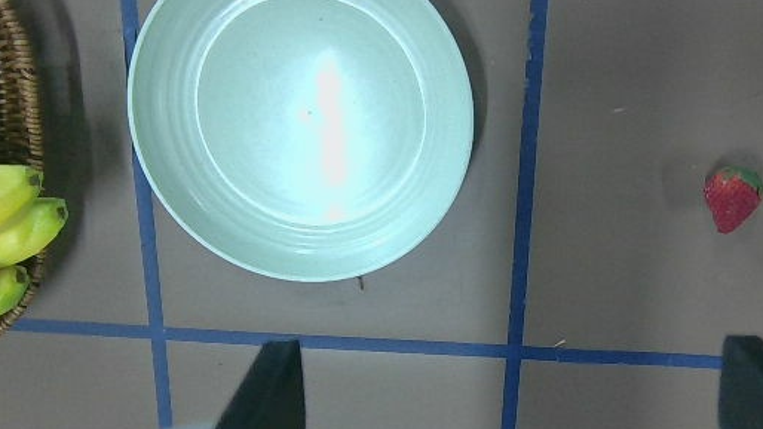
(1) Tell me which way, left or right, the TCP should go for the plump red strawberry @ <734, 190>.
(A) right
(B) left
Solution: (A) right
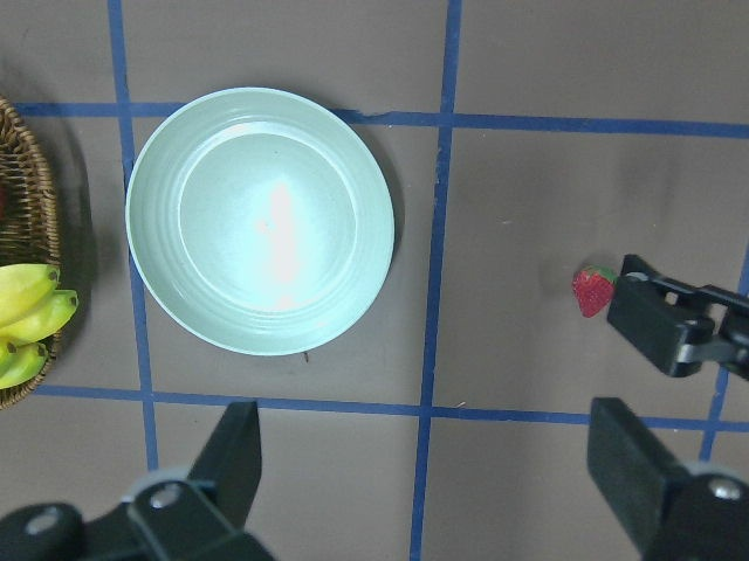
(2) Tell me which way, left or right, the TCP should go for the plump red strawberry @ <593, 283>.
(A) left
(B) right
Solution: (B) right
